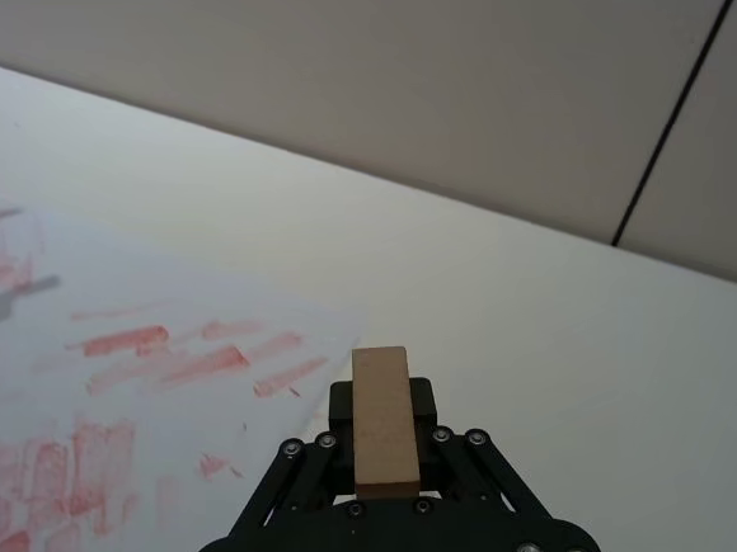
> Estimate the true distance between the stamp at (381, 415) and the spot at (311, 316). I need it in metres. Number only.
0.165
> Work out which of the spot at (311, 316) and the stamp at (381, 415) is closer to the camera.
stamp at (381, 415)
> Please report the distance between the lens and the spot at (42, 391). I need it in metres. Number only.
0.244
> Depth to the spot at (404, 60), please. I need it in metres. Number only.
0.390
